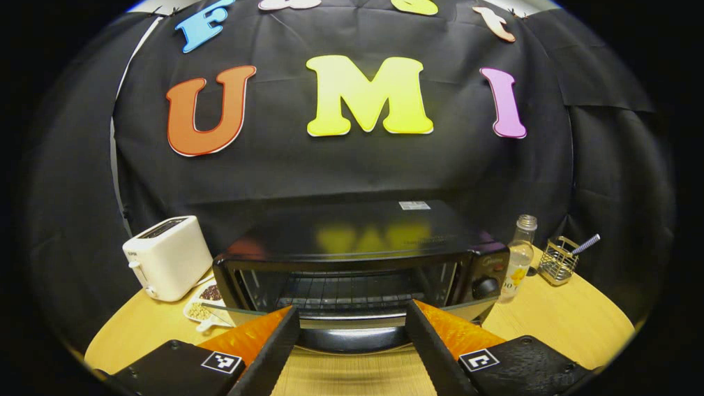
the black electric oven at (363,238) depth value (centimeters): 22.7
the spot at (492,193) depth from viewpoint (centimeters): 60.0
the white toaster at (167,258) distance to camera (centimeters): 31.8
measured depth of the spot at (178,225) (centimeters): 38.9
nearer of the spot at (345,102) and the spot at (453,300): spot at (453,300)
